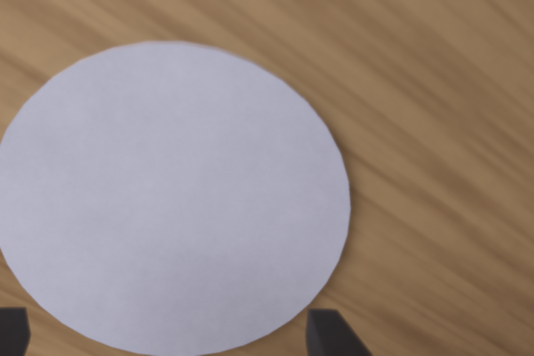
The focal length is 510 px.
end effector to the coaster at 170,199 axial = 4cm.
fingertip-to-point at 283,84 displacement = 3cm to the right, 4cm up and 4cm forward.
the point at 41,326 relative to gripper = 5cm to the left, 4cm down and 5cm forward.
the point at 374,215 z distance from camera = 15cm.
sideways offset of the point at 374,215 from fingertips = 5cm to the right.
